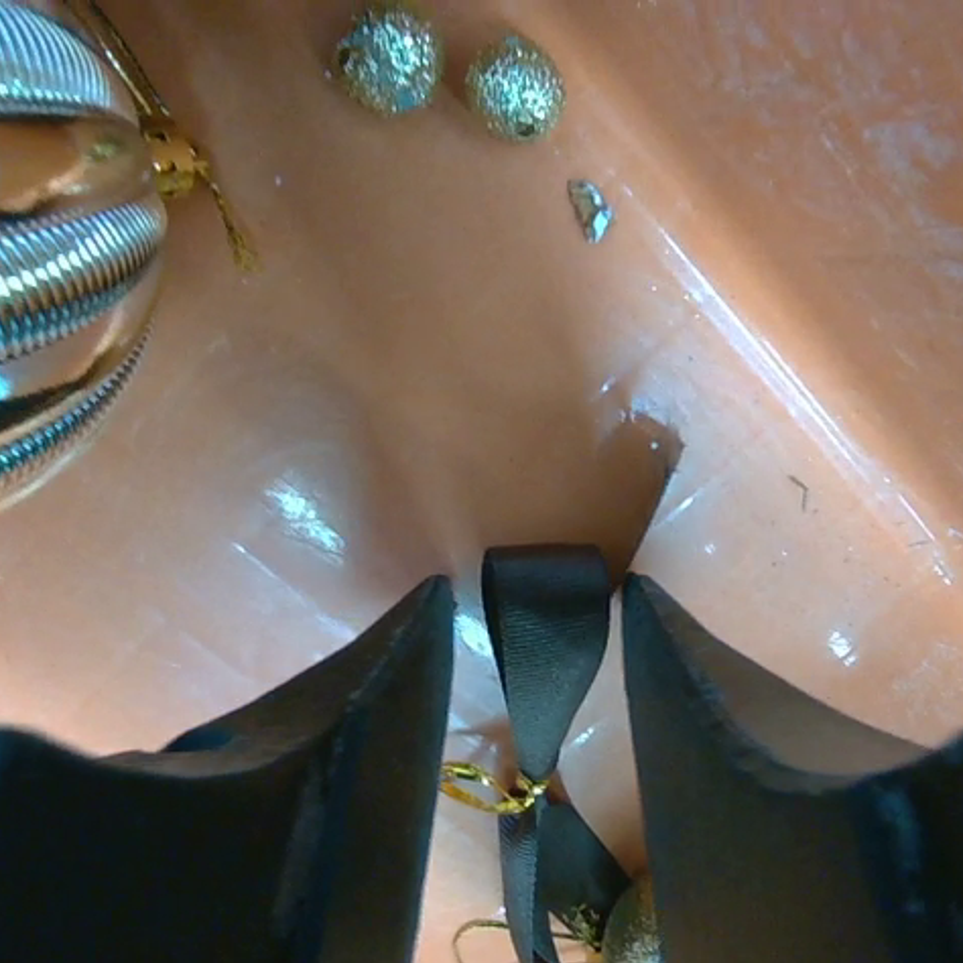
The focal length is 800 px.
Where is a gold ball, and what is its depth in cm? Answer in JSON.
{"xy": [515, 80], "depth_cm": 11.4}
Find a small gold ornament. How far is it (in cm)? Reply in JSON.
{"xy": [630, 943], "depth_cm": 16.5}
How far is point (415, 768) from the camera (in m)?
0.108
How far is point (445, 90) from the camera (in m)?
0.123
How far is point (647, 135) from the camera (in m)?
0.130
